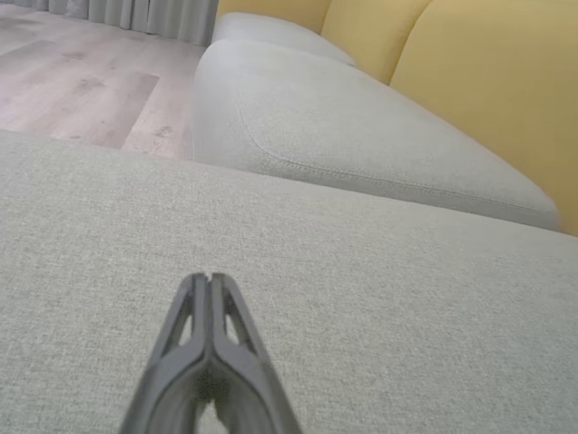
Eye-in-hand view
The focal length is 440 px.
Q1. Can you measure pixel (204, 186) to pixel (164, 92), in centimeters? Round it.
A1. ~179 cm.

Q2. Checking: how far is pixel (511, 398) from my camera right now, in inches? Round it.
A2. ~10 in.

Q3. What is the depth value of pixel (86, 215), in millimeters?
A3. ~274 mm.

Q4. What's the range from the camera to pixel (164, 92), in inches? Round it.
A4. ~79 in.

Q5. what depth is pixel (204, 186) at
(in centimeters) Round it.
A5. ~37 cm.

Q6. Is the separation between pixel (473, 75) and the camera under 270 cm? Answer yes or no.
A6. Yes.

